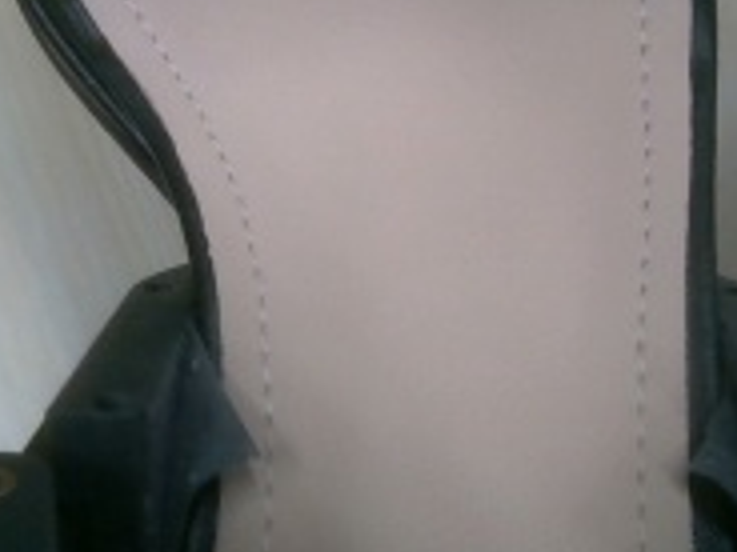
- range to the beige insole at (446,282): 86 mm
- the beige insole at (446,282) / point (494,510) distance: 22 mm
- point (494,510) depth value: 82 mm
